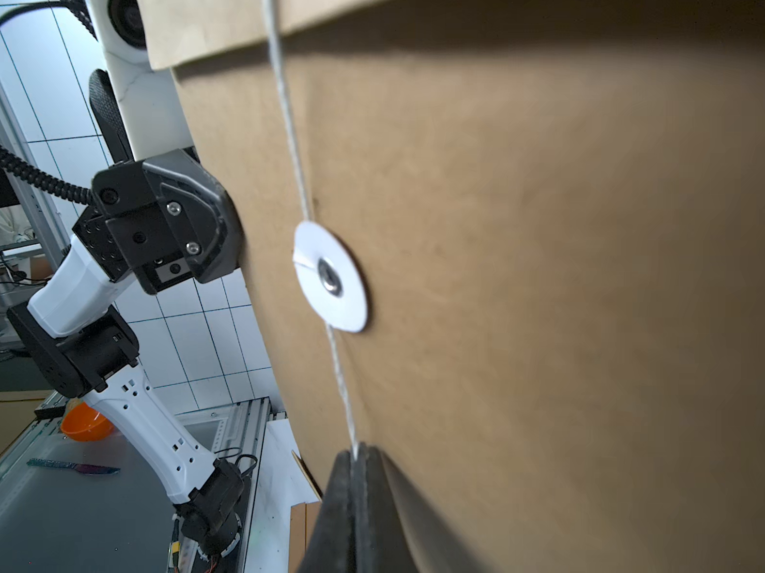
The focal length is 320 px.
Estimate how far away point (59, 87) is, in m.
0.515
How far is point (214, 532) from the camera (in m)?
0.477
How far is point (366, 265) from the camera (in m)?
0.067
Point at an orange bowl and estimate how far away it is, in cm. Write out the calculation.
Position in the image: (85, 426)
Opposite edges: (66, 413), (103, 437)
Size in pixels = √((103 - 66)² + (437 - 413)²) = 44 px
Real size ≈ 10.1 cm
Depth = focal length × real size / size in pixels = 320 × 10.1 / 44 = 73.5 cm
